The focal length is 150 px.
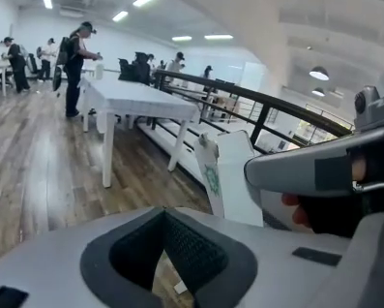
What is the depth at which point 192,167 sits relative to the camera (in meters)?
1.59

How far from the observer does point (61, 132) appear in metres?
1.38

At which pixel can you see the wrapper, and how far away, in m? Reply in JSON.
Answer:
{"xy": [223, 171], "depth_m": 0.135}

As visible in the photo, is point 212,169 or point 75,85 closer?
point 212,169

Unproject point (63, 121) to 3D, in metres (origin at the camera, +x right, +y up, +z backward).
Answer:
(-1.868, 0.432, -1.586)

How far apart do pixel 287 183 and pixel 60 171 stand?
4.867ft

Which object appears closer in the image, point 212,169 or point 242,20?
point 212,169

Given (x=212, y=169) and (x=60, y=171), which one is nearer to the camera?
(x=212, y=169)

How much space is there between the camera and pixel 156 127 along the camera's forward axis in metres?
2.21

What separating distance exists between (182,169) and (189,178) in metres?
0.13

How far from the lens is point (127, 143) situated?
1.73 metres

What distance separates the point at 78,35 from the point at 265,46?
14.100 feet

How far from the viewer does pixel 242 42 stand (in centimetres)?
261.9

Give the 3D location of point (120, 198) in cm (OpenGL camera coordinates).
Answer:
(-53.9, -36.5, -103.3)

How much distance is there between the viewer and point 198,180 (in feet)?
4.88

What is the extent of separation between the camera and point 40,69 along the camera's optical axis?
2.79 m

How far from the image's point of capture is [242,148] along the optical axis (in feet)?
0.44

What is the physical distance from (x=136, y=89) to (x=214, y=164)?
1.31 meters
